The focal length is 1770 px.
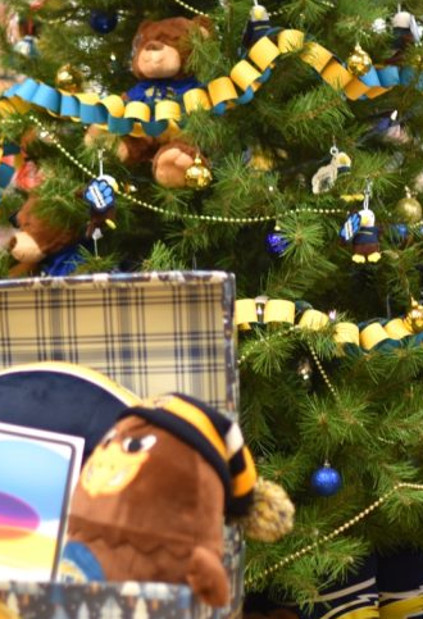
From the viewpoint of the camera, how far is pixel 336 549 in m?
2.88

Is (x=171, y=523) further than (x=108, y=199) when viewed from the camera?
No

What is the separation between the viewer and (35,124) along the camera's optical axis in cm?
318

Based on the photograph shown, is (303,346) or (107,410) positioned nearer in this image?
(107,410)

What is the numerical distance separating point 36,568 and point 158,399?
0.84 feet

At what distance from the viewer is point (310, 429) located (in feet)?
9.50

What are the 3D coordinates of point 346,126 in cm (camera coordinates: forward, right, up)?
(310, 24, 32)

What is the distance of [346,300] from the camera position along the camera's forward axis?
3.11 m

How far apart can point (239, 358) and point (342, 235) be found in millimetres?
267

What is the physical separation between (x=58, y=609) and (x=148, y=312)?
0.45m

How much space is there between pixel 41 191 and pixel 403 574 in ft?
3.13

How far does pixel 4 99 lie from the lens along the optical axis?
10.6 ft

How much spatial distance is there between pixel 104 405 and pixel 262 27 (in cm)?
96

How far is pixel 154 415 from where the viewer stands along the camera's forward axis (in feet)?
6.77

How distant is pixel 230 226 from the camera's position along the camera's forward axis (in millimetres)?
2997

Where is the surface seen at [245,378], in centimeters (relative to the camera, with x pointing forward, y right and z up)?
(297, 6, -12)

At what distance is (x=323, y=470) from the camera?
113 inches

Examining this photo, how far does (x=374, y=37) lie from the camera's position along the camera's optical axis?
3.01m

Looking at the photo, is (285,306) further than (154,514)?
Yes

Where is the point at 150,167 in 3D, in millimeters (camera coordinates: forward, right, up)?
(3104, -107, 250)

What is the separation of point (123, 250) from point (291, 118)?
0.39m
